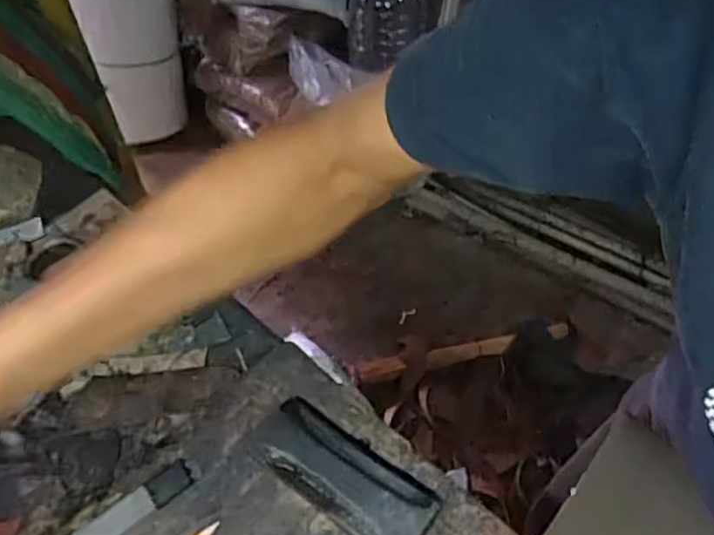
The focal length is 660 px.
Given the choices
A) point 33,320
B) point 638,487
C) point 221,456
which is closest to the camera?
point 33,320

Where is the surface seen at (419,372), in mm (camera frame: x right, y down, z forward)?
(151, 229, 1515)

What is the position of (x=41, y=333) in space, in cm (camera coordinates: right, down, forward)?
(-15.3, 2.9, 36.9)

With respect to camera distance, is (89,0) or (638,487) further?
(89,0)

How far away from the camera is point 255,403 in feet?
1.93

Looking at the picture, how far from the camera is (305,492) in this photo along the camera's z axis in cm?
53.7

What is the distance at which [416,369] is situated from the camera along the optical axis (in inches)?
59.81

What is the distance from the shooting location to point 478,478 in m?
1.39

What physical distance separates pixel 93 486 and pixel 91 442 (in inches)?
1.41

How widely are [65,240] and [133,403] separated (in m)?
0.20

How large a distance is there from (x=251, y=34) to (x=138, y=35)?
29.7 cm

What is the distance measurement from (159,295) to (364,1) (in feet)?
4.63

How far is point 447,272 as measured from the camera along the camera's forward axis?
159.8cm

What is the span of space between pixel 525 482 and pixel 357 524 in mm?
955

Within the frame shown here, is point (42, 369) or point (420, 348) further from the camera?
point (420, 348)

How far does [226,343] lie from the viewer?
2.122ft

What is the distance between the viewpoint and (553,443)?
4.621 feet

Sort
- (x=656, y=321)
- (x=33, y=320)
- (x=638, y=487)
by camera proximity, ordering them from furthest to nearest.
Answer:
(x=656, y=321), (x=638, y=487), (x=33, y=320)

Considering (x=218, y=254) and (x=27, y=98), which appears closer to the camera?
(x=218, y=254)

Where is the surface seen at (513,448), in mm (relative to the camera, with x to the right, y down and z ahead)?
(340, 377, 1416)

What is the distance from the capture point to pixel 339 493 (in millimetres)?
525

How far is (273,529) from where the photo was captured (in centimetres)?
53.0

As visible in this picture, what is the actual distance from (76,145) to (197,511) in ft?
1.35
